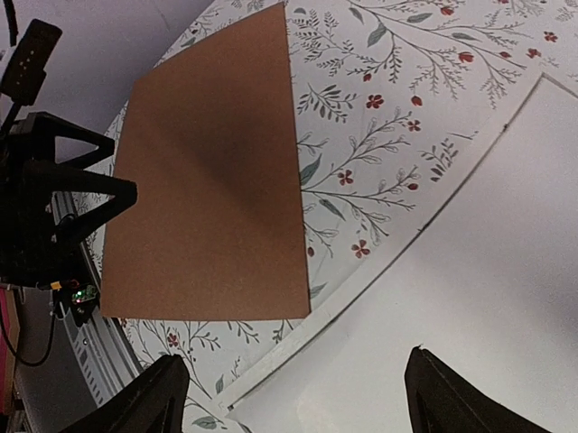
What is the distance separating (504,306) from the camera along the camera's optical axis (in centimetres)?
17.7

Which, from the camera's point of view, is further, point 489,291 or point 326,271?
point 326,271

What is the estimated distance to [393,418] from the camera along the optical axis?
0.614ft

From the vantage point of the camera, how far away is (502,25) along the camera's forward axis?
223 millimetres

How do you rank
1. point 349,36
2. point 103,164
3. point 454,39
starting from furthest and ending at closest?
point 103,164, point 349,36, point 454,39

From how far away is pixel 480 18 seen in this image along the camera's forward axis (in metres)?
0.235

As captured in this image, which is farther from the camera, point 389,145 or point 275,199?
point 275,199

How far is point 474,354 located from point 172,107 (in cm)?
44.4

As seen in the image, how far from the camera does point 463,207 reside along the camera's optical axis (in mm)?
207

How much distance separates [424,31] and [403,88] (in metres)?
0.083

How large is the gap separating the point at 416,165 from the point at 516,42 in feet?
0.581

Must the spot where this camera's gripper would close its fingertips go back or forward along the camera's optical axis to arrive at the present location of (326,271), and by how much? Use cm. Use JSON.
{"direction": "forward", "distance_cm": 15.0}

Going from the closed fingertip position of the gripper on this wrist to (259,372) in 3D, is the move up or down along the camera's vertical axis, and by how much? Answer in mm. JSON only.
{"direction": "down", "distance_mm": 77}

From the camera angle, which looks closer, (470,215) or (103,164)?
(470,215)

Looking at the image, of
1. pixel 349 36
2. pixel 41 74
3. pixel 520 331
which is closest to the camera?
pixel 41 74

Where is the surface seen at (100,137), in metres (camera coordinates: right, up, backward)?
(-0.169, 0.069, -0.233)

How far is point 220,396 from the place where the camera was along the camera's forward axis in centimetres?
24.1

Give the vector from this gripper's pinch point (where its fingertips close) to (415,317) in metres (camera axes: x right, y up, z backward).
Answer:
(0.090, -0.022, -0.110)

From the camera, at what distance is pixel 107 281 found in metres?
0.361

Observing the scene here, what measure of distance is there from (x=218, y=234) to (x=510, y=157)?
0.273m

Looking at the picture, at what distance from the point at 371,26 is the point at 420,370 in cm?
33.2

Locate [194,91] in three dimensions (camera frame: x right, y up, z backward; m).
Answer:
(-0.130, 0.167, -0.381)

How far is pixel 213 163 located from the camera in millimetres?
326

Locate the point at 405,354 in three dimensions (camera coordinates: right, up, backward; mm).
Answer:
(84, -102, -199)

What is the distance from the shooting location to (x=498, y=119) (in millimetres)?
207

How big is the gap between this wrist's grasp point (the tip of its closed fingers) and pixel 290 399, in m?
0.164

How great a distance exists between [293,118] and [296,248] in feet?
0.425
